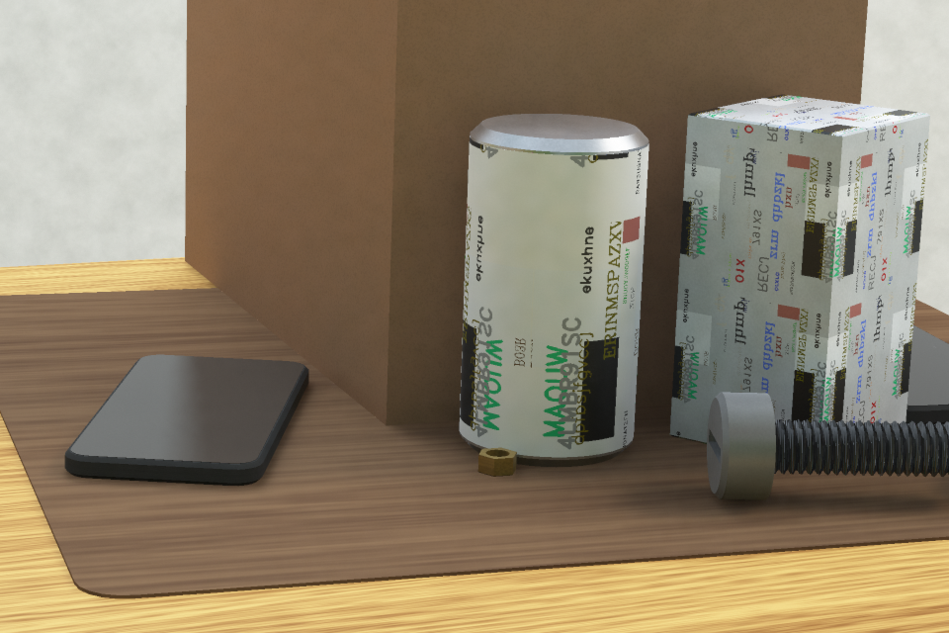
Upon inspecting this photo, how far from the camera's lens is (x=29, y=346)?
1.043m

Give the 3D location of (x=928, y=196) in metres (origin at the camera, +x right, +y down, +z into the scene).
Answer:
(0.811, -0.214, 4.370)

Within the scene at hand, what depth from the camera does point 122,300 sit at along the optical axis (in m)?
1.130

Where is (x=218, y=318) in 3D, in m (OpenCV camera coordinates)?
(-0.115, 0.001, 1.102)

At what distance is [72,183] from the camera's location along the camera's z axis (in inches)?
169.17

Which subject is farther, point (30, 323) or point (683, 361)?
point (30, 323)

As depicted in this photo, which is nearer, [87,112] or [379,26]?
[379,26]

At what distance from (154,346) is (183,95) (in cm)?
326.4

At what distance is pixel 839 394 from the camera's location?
912 mm

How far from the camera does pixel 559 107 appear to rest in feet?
3.086

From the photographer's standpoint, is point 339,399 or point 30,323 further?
point 30,323

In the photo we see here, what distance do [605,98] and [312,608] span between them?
28.0 cm

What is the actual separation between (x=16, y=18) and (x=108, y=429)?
135.26 inches

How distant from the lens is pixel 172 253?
14.221 ft

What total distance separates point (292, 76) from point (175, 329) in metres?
0.129

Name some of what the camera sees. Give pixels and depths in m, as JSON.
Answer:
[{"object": "box", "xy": [799, 259], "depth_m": 0.898}, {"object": "can", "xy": [553, 287], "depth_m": 0.880}]

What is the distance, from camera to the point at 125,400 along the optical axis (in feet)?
3.076

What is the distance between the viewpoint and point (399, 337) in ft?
3.080
